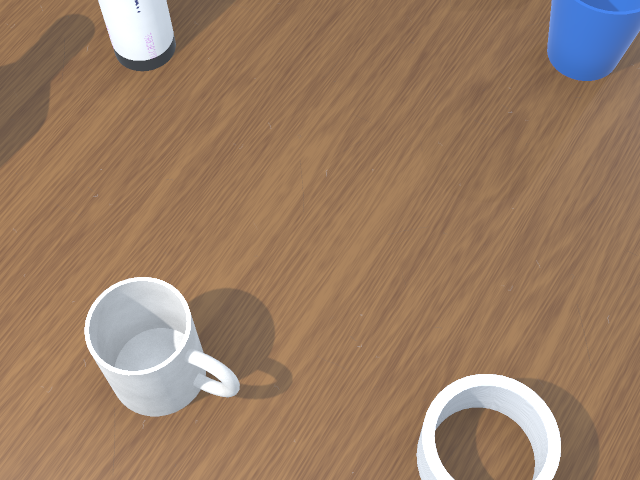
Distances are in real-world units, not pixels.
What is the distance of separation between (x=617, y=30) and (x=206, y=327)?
0.404 m

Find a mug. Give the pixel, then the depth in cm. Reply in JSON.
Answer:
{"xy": [146, 339], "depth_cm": 72.4}

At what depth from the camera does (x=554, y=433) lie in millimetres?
641

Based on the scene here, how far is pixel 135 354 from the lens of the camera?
2.357 ft

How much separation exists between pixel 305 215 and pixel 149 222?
12.7cm

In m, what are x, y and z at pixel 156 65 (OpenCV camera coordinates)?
(-0.146, -0.155, 0.848)

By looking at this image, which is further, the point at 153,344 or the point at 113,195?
the point at 113,195

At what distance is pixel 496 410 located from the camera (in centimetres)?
69.8

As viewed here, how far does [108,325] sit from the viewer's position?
0.679 metres

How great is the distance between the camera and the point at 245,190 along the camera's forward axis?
79.0cm

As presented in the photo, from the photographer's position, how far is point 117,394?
68.5 cm

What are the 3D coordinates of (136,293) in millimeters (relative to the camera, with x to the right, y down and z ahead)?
(-129, 38, 671)

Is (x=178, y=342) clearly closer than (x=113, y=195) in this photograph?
Yes

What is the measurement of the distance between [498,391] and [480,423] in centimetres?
4.1

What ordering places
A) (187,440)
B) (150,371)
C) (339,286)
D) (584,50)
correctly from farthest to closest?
(584,50) → (339,286) → (187,440) → (150,371)

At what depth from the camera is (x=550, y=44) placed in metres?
0.833

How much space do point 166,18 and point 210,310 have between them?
0.861 feet

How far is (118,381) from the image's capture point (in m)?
0.641
